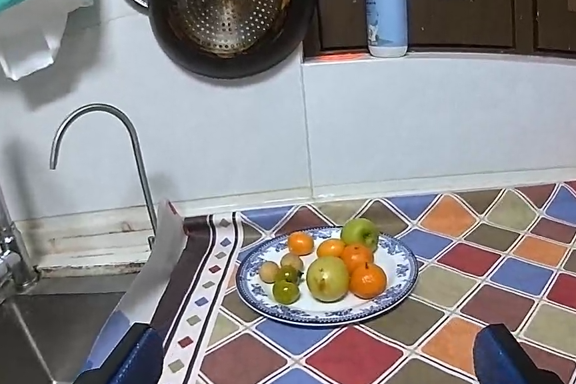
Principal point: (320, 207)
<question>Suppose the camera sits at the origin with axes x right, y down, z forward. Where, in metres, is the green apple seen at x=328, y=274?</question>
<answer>[0.011, 0.064, 0.435]</answer>
